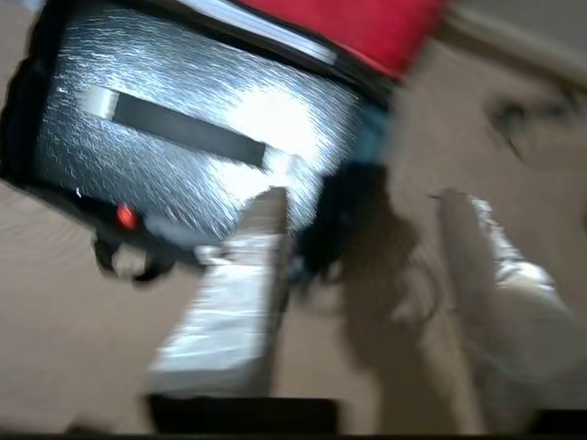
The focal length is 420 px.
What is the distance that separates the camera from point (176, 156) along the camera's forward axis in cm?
37.0

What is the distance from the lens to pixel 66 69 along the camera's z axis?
14.47 inches

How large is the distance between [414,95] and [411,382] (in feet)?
1.227

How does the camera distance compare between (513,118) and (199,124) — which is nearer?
(199,124)

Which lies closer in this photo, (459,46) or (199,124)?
(199,124)

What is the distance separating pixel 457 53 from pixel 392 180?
17.3 centimetres

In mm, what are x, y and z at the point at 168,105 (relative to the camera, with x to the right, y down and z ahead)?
(-105, -97, 366)

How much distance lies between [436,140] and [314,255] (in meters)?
0.246

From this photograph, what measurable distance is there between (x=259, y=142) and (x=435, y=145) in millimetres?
255

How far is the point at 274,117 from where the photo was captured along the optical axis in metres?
0.366

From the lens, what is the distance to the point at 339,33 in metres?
0.345

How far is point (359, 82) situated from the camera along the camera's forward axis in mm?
360

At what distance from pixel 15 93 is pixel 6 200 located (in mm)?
225

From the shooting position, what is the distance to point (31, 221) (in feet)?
1.752

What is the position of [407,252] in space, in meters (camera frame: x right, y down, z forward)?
(0.147, 0.042, 0.527)

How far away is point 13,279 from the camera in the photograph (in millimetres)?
542

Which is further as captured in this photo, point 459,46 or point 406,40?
point 459,46

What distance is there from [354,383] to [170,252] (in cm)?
31.5

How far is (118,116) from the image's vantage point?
36.7 cm

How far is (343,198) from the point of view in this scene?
372 mm

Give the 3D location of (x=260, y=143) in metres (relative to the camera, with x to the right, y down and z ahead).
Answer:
(-0.027, -0.066, 0.366)
